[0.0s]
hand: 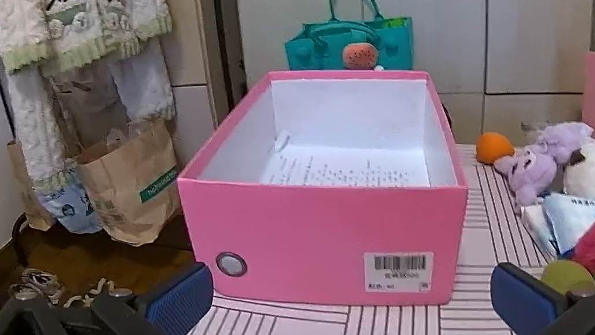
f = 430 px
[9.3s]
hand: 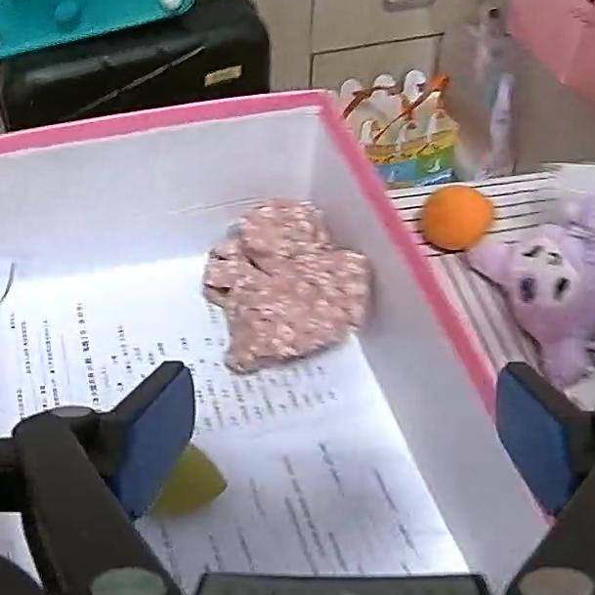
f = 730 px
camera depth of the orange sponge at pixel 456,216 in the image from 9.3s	44 cm
